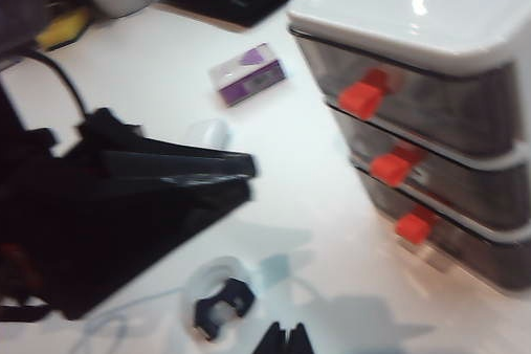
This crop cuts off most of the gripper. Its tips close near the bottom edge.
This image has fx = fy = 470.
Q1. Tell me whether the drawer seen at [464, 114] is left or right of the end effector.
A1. right

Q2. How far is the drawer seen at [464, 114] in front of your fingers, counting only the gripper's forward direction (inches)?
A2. 4.3 inches

